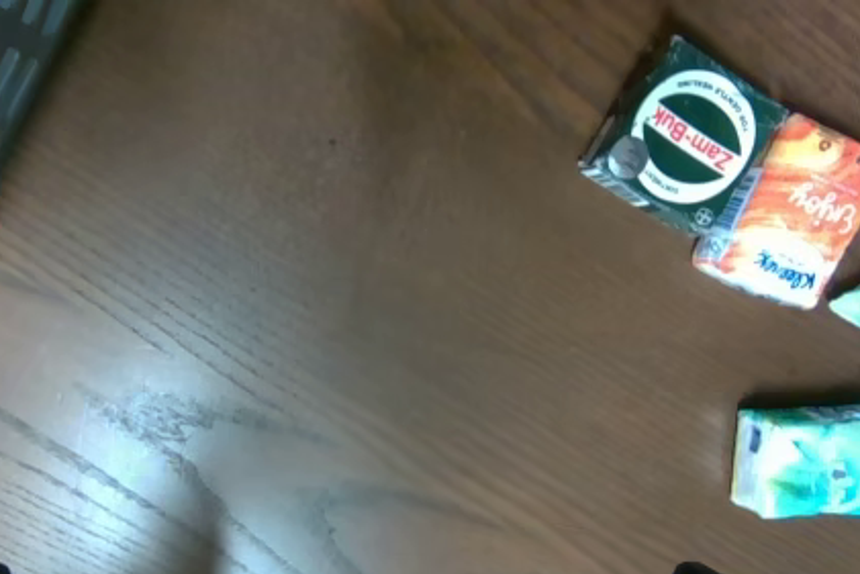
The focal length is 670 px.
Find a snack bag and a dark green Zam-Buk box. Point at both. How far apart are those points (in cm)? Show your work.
Snack bag: pixel (771, 252), depth ≈ 29.4 cm
Dark green Zam-Buk box: pixel (685, 133), depth ≈ 28.6 cm
Offset in the image plane ≈ 6.6 cm
Depth offset = 29.4 − 28.6 = 0.8 cm
Distance = √(offset in the image plane² + depth offset²) = √(6.6² + 0.8²) = 6.6 cm
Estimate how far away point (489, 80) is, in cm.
30.2
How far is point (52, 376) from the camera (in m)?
0.33
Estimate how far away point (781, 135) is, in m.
0.29
